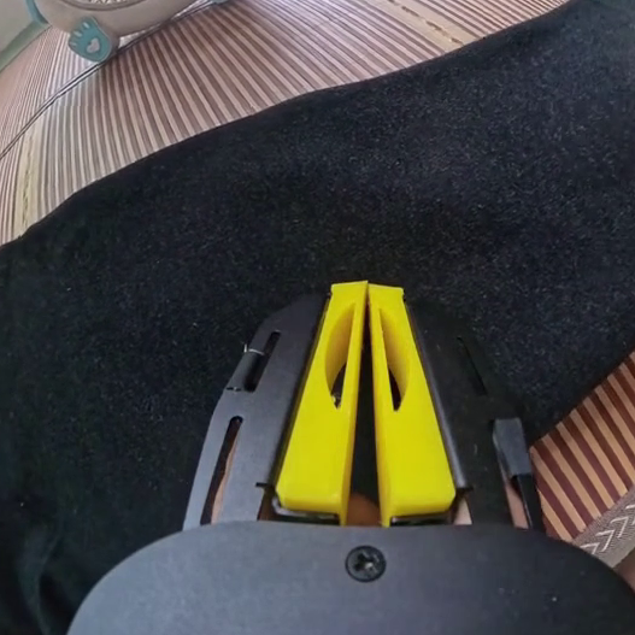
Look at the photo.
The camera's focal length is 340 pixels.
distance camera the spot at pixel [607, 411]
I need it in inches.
Maybe 5.4 inches.
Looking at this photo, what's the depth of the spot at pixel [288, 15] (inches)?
Estimated at 11.1 inches.
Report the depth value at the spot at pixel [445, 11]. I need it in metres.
Its depth is about 0.240 metres.
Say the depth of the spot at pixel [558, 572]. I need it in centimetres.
Its depth is about 3.9 centimetres.
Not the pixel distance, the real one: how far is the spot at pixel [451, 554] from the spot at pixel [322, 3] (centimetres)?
That's roughly 44.9 centimetres.
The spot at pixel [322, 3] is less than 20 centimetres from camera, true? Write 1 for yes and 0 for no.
0
